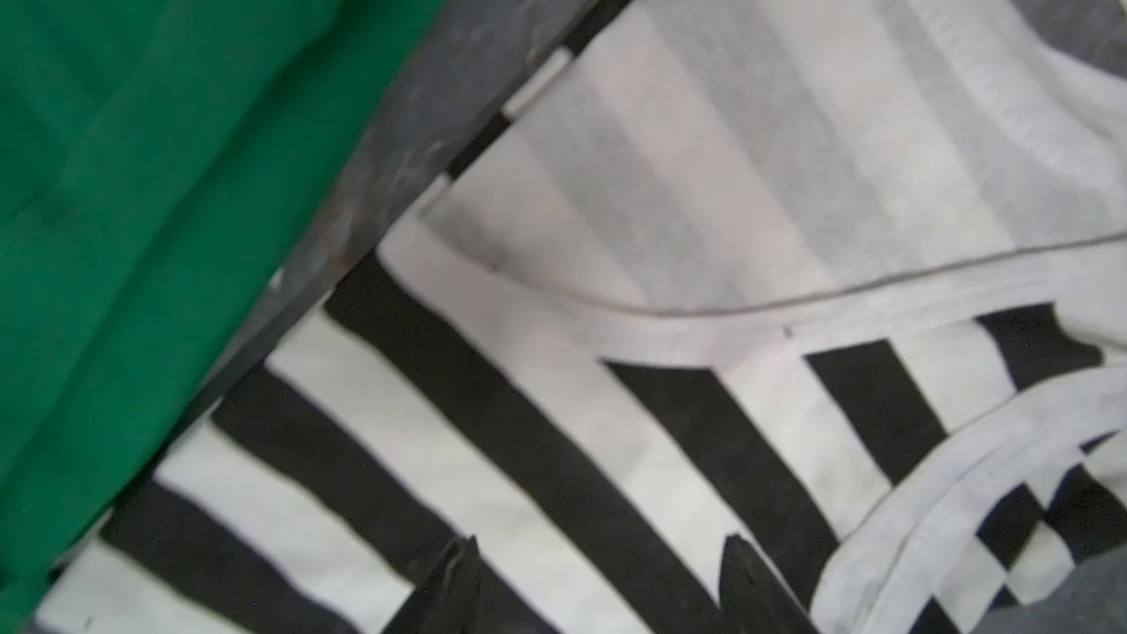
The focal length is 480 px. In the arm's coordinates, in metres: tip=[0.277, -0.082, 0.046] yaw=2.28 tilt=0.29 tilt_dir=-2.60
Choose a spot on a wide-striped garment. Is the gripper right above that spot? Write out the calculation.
Wide-striped garment: at (797, 288)
Spot straight below the gripper: (609, 458)
Gap right in the image: about 0.048 m
Gap up in the image: about 0.044 m
Image right, in the arm's axes = (cos(yaw), sin(yaw)) = (cos(2.28), sin(2.28)) = (-0.651, 0.759)
Image up, in the arm's axes = (-sin(yaw), cos(yaw)) = (-0.759, -0.651)
Move = gap right * image right + gap up * image up = 0.048 * (-0.651, 0.759) + 0.044 * (-0.759, -0.651) = (-0.065, 0.008) m
New position = tip + move = (0.277, -0.082) + (-0.065, 0.008) = (0.212, -0.074) m
Length of the move = sqrt((-0.065)^2 + 0.008^2) = 0.065 m
Lined up (within 0.02 m)? 0.065 >= 0.02, so no
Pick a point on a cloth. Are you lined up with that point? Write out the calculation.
Cloth: at (188, 11)
Spot straight below the gripper: (609, 458)
Gap right in the image: about -0.087 m
Gap up in the image: about 0.100 m
Image right, in the arm's axes = (cos(yaw), sin(yaw)) = (cos(2.28), sin(2.28)) = (-0.651, 0.759)
Image up, in the arm's axes = (-sin(yaw), cos(yaw)) = (-0.759, -0.651)
Move = gap right * image right + gap up * image up = -0.087 * (-0.651, 0.759) + 0.100 * (-0.759, -0.651) = (-0.019, -0.131) m
New position = tip + move = (0.277, -0.082) + (-0.019, -0.131) = (0.258, -0.213) m
Length of the move = sqrt((-0.019)^2 + (-0.131)^2) = 0.132 m
Lined up (within 0.02 m)? 0.132 >= 0.02, so no
